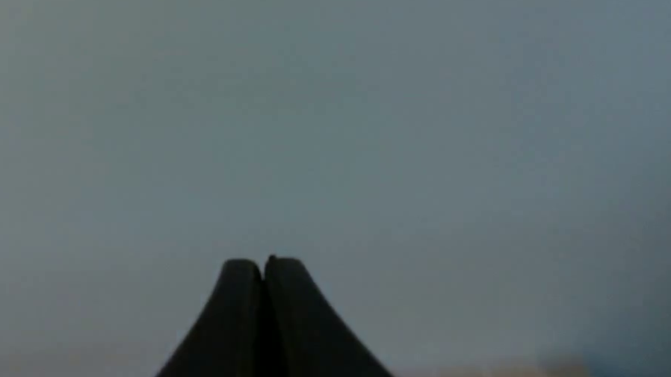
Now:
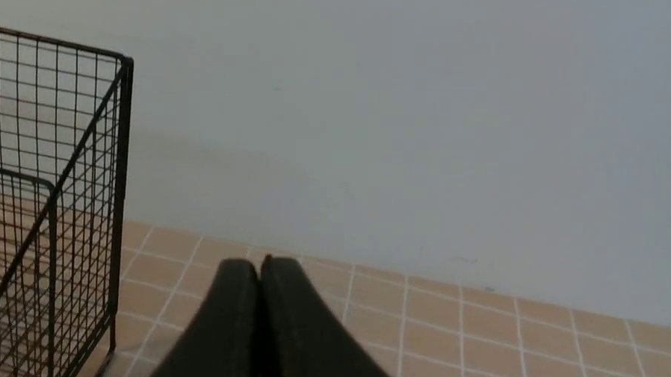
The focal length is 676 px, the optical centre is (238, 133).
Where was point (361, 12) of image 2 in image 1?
[176, 192]
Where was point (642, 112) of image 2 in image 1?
[472, 200]
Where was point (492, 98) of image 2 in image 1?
[332, 227]
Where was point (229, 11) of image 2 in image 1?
[28, 229]
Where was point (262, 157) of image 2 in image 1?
[117, 344]
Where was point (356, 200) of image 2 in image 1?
hidden
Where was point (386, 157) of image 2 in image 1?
hidden
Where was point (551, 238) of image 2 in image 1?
[419, 320]
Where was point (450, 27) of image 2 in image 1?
[272, 180]
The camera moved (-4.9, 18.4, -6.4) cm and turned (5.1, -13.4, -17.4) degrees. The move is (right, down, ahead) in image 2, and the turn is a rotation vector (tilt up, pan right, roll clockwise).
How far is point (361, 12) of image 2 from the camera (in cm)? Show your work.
Same point in image 1: (176, 192)
Lens distortion: small
Without the rotation = (176, 192) rotated by (-5.1, 13.4, 17.4) degrees = (308, 255)
Shift in y = 255 - 12 = 243 px
Pixels from centre = 255 - 133 = 122 px
Depth = (focal length × move down - pixels from centre × move ahead) / shift = (676 × 18.4 - 122 × (-6.4)) / 243 = (12438.4 - (-780.8)) / 243 = 13219.2 / 243 = 54.4 cm
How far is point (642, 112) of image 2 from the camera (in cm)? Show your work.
Same point in image 1: (472, 200)
Lens distortion: small
Without the rotation = (472, 200) rotated by (-5.1, 13.4, 17.4) degrees = (626, 375)
Shift in y = 375 - 112 = 263 px
Pixels from centre = 375 - 133 = 242 px
Depth = (focal length × move down - pixels from centre × move ahead) / shift = (676 × 18.4 - 242 × (-6.4)) / 263 = (12438.4 - (-1548.8)) / 263 = 13987.2 / 263 = 53.2 cm
